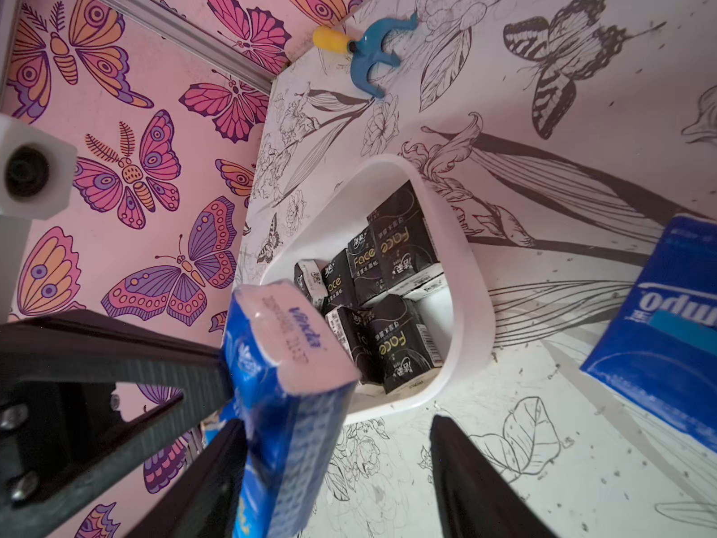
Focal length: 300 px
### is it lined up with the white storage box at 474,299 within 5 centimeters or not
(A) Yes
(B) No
B

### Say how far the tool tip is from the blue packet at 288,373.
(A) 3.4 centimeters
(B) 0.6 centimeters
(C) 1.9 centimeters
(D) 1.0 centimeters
A

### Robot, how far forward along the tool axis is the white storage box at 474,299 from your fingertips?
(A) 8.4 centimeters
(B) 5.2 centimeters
A

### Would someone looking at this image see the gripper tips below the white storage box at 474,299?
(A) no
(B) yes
B

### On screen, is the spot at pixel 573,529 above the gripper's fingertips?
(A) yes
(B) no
B

